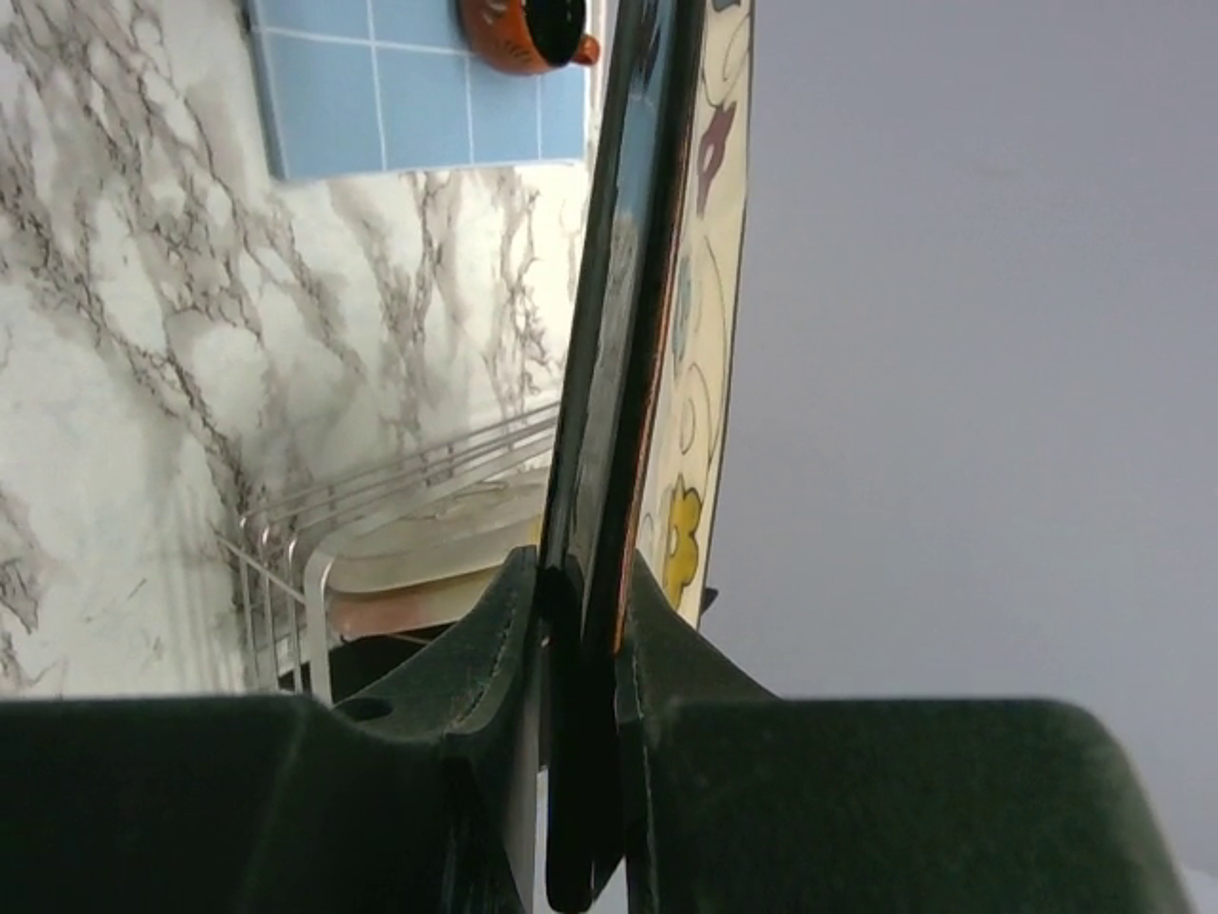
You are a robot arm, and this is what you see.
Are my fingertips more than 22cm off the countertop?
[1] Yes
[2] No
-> [1]
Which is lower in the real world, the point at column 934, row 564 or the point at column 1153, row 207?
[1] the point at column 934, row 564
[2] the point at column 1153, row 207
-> [1]
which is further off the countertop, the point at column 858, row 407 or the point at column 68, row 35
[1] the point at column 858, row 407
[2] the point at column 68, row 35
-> [1]
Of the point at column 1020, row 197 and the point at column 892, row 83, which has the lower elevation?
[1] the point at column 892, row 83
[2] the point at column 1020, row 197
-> [1]
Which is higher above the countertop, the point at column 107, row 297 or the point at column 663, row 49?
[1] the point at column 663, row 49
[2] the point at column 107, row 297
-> [1]
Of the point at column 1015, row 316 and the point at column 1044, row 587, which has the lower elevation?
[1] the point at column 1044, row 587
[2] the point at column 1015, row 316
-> [2]
